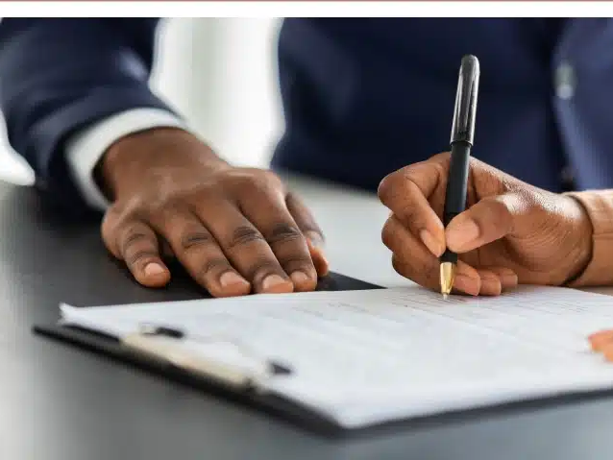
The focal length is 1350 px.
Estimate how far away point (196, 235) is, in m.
0.919
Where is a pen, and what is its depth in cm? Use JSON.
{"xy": [458, 160], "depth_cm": 89.8}
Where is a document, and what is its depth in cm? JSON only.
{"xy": [398, 345], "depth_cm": 71.5}
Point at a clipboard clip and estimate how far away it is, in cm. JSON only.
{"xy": [200, 364], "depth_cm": 67.3}
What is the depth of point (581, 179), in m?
1.315
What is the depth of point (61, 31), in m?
1.250
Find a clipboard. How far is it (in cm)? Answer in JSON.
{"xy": [259, 398], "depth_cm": 64.3}
